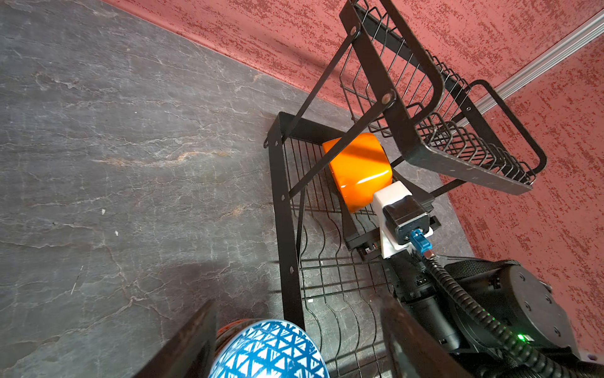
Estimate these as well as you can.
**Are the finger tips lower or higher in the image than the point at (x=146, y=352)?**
higher

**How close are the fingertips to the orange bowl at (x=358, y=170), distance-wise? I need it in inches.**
9.0

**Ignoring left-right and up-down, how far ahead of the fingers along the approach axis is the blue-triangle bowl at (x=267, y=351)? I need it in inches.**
1.9

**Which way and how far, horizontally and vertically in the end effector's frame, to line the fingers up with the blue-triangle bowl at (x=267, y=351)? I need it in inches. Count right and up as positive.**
-1.1, -4.9

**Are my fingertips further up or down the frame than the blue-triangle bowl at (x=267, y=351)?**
up

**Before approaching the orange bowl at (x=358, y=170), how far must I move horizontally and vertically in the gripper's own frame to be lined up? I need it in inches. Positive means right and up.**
3.2, -1.0

